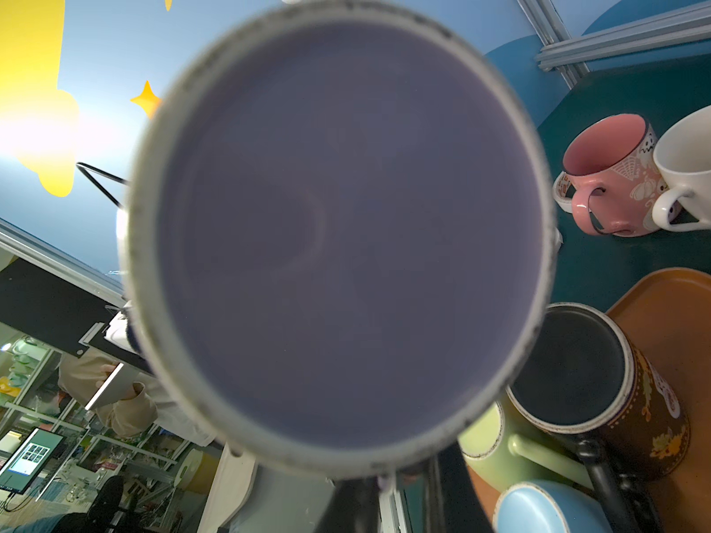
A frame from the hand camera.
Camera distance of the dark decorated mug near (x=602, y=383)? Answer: Approx. 20.6 cm.
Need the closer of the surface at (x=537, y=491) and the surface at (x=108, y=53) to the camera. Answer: The surface at (x=537, y=491).
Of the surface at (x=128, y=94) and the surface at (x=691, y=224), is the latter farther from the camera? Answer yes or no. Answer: No.
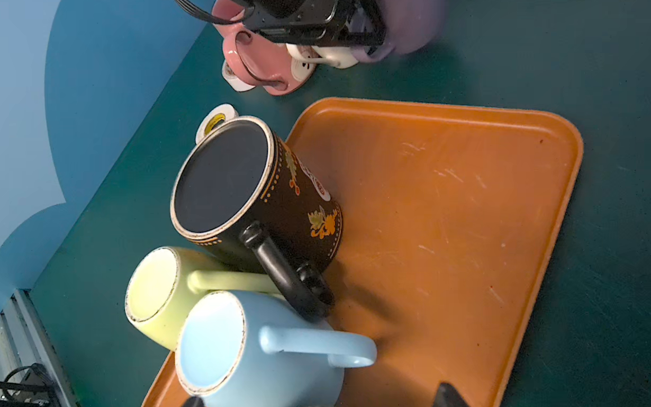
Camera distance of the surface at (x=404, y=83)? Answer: Approx. 38.9 cm.
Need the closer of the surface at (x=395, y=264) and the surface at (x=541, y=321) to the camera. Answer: The surface at (x=541, y=321).
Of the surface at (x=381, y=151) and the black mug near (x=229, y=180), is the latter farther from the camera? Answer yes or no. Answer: No.
